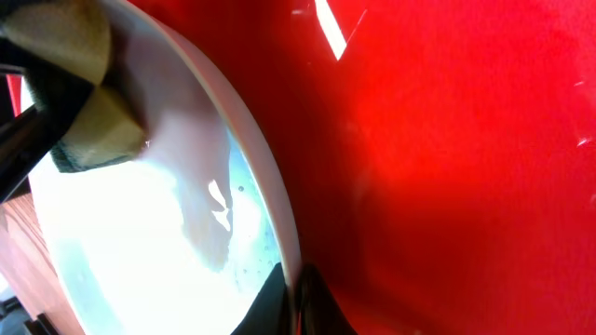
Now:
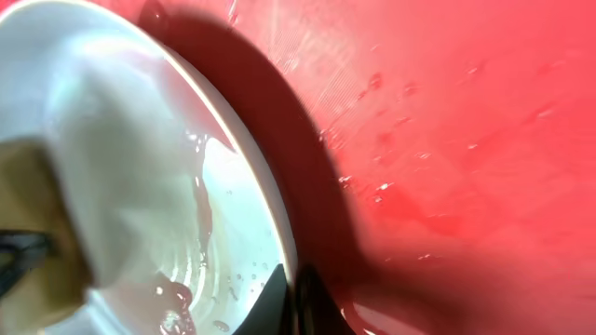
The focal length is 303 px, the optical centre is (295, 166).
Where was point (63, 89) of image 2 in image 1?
out of view
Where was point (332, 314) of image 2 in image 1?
on the gripper
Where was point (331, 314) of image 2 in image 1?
on the gripper
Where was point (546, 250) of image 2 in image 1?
out of view
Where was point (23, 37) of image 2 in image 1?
out of view
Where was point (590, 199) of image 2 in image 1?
out of view
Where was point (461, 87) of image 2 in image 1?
out of view
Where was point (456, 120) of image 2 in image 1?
out of view
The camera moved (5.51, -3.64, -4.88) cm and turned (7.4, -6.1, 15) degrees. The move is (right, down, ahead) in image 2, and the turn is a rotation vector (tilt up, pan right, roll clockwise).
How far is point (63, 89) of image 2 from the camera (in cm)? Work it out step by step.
Match in image 1: out of view, so can't triangulate
Estimated depth ≈ 13.0 cm
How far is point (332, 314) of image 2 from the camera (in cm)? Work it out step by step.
Match in image 1: it moves with the camera, so can't triangulate
Estimated depth ≈ 6.2 cm
